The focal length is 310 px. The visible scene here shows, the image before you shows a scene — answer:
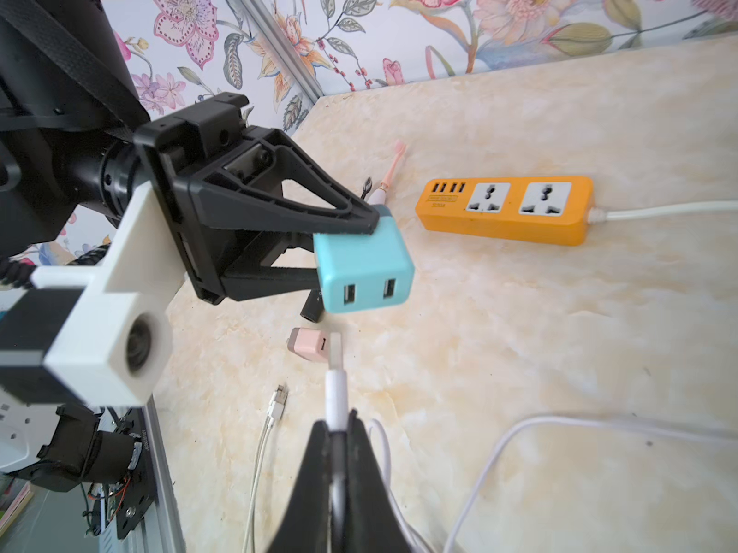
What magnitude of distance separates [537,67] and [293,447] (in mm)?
522

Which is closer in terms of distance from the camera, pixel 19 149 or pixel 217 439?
pixel 19 149

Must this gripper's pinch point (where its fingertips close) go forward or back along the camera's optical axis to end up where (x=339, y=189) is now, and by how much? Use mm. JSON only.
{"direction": "forward", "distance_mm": 53}

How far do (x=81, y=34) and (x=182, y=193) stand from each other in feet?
0.276

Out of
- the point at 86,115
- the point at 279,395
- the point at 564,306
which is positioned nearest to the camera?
the point at 86,115

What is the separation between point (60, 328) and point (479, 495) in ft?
0.889

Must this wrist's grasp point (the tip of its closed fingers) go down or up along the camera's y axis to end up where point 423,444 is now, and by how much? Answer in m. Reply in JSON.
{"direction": "down", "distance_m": 0.087}

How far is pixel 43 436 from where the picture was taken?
0.345m

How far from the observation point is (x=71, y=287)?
0.097 meters

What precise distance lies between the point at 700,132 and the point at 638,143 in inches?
1.47

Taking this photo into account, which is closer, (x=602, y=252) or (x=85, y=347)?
(x=85, y=347)

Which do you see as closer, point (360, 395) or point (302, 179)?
point (302, 179)

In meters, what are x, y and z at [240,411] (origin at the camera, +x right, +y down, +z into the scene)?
(-0.174, 0.168, 0.404)

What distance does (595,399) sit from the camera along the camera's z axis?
23.7 centimetres

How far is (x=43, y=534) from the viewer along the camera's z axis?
50.4 centimetres

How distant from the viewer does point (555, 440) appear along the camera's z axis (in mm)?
237

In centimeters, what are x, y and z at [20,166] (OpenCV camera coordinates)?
(-18.2, -5.3, 14.1)

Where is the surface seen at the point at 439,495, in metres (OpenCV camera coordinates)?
(0.053, 0.159, 0.255)

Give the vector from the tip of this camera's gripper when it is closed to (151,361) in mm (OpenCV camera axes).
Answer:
(-70, -18, 11)

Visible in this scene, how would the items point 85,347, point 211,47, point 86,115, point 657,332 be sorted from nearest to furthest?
point 85,347, point 86,115, point 657,332, point 211,47

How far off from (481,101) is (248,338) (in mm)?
463

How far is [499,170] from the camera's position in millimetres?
368

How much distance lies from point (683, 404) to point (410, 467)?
0.186 meters

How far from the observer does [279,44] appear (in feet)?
2.266

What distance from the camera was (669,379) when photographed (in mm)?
224

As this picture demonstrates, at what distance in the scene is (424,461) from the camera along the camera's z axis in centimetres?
27.1

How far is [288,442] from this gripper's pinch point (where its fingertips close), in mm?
290
